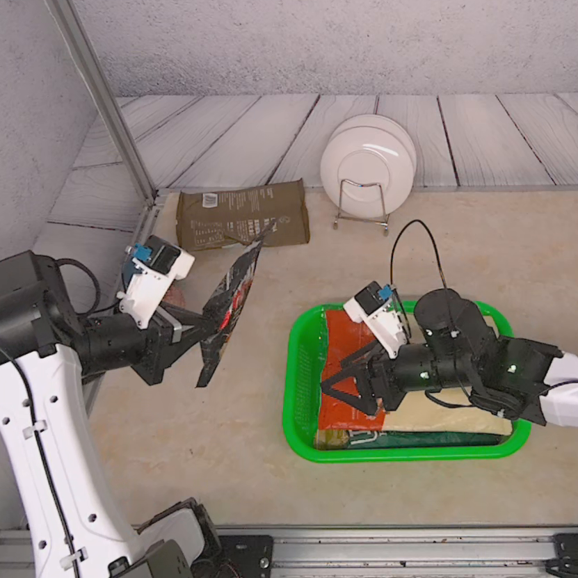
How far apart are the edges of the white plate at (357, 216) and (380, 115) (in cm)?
21.9
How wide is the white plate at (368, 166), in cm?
20.5
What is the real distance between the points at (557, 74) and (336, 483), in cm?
85.2
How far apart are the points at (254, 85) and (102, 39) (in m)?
0.286
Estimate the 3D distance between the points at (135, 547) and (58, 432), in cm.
10.4
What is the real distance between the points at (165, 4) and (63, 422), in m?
0.777
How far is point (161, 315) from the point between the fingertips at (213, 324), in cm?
9.2
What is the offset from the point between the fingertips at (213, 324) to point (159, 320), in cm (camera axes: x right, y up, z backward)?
-2.8, 2.1, 9.7
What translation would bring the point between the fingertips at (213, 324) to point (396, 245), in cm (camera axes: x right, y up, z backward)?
22.3, 9.7, 0.7
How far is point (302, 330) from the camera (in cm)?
89.2
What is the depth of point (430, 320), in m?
0.568
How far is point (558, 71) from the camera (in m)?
1.039
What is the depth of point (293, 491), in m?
0.819
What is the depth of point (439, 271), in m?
0.536
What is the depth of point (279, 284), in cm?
107.0
